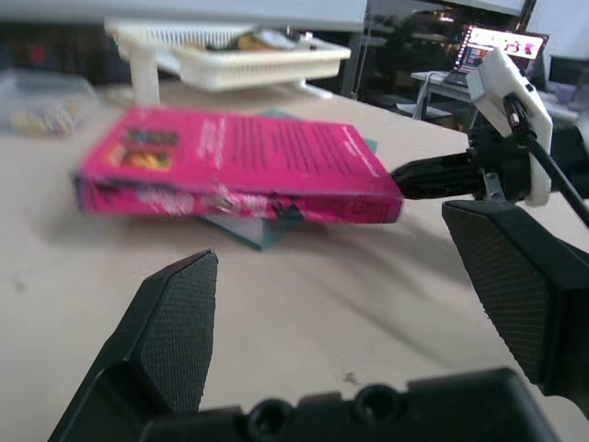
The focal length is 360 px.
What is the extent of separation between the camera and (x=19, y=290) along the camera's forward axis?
19.4 centimetres

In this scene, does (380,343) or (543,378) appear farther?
(380,343)

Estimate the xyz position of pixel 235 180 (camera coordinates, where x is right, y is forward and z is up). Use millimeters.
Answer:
(-43, 261, 30)

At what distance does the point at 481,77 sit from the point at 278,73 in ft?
1.236

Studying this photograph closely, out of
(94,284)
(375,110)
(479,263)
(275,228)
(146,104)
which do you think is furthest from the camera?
(375,110)

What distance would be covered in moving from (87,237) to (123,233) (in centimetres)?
2.2

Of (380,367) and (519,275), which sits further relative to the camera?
(380,367)

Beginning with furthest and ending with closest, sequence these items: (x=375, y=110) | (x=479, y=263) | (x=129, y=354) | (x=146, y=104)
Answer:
1. (x=375, y=110)
2. (x=146, y=104)
3. (x=479, y=263)
4. (x=129, y=354)

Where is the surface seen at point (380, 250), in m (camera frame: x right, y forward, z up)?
(0.076, 0.323, -0.025)

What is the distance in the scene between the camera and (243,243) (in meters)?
0.275

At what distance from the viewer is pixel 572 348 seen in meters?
0.065

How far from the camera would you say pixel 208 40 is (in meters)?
0.617

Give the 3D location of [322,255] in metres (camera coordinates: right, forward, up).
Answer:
(0.022, 0.292, -0.027)

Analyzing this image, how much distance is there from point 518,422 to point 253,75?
54.4cm

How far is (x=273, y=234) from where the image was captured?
0.295 metres

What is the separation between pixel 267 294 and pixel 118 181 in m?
0.123

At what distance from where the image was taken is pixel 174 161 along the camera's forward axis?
0.271m

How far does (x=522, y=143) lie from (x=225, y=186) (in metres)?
0.192

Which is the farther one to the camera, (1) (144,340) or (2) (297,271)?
(2) (297,271)

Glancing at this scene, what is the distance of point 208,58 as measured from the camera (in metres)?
0.476

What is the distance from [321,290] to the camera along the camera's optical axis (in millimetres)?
257

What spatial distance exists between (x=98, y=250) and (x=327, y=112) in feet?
1.622

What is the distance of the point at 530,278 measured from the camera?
70 millimetres
